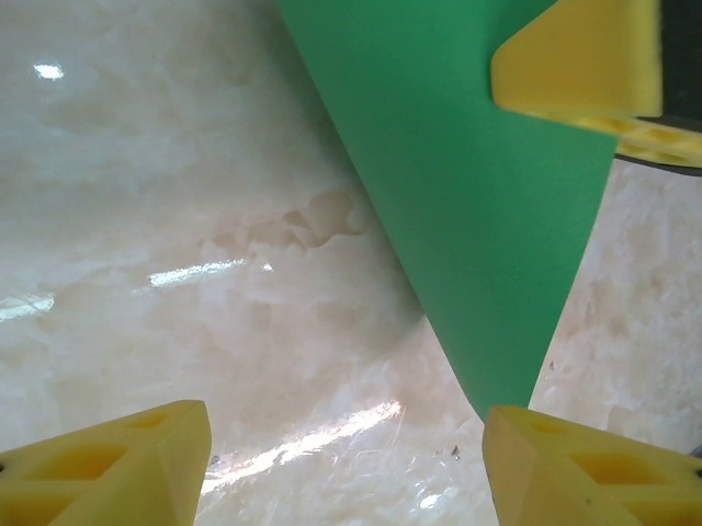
Question: Please tell me whether the surface at (641, 384) or the surface at (244, 23) is farther from the camera.
Answer: the surface at (641, 384)

Question: What is the Euclidean distance between the surface at (641, 384) and the surface at (329, 361) (cm)? A rough figure will do.
Answer: 31 cm

Question: distance from camera to the surface at (484, 488) (cm)? A rough figure will do.
Answer: 28 cm

